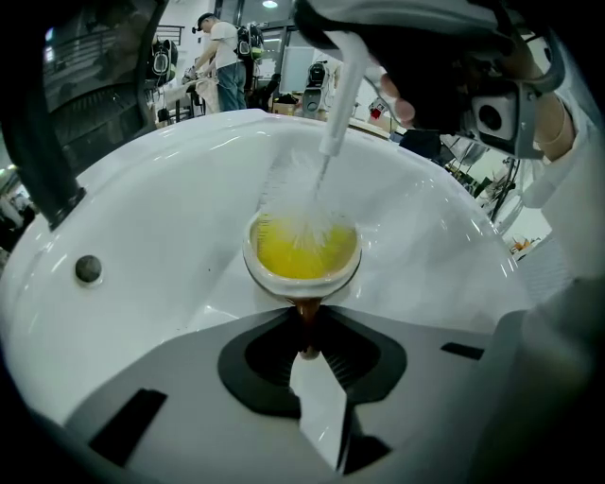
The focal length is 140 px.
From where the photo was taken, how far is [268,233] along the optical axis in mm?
115

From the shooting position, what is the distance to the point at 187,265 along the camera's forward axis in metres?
0.124

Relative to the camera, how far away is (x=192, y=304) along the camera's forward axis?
0.128m

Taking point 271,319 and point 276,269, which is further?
point 276,269

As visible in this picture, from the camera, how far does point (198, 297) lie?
0.136 meters

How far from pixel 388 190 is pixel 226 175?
8.13 inches

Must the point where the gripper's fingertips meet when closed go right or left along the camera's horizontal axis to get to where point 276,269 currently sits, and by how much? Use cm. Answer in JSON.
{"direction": "left", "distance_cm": 3.0}

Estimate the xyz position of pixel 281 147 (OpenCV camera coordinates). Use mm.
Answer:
(-33, -130, 180)

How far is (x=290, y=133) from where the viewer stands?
17.9cm

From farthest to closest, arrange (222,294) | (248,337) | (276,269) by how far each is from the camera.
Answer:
(222,294) > (276,269) > (248,337)

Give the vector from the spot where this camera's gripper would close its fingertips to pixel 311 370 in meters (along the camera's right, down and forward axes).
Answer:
(-0.001, 0.079, 0.004)

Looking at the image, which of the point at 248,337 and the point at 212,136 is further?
the point at 212,136

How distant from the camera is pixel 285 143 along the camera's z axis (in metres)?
0.179

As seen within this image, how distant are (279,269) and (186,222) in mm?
104

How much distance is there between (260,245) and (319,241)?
4.8 centimetres

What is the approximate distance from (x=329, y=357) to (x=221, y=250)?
15.7 cm

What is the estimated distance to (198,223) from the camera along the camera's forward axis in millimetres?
129

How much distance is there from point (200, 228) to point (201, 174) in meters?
0.056

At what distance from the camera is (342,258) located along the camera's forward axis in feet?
0.366

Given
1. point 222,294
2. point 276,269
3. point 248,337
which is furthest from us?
point 222,294

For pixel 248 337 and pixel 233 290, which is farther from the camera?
pixel 233 290

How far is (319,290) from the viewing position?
9.6 cm

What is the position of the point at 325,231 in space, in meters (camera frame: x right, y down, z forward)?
(0.018, -0.007, 0.116)

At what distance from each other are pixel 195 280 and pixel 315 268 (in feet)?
0.437

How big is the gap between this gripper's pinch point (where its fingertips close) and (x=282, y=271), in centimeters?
3.8

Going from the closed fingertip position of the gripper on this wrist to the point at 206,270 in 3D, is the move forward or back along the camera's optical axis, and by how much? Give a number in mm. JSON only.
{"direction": "forward", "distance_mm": 34}

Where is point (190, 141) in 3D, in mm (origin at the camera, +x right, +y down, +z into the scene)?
(-121, -105, 110)
